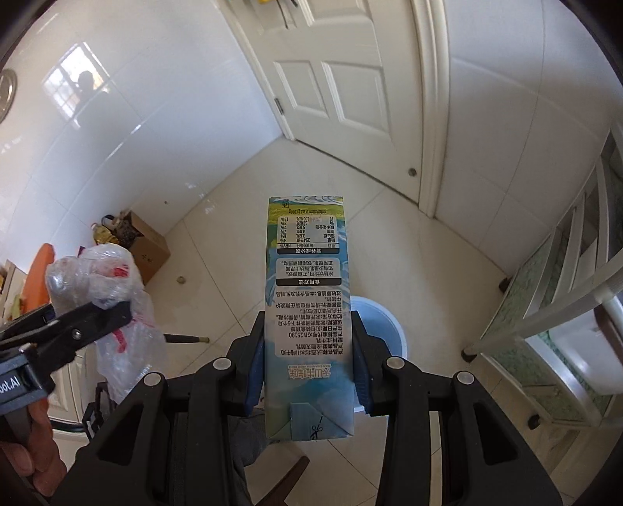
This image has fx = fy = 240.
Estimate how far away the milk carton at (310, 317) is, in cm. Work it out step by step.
Physical span ≈ 3.7 cm
Edges: (265, 319), (350, 317)
Span in the image = √((350 − 265)² + (319 − 317)²) = 85 px
Depth = focal length × physical span ÷ span in the image = 240 × 3.7 ÷ 85 = 10.4 cm
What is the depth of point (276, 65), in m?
0.78
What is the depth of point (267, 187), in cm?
113.2
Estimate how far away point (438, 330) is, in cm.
62.8
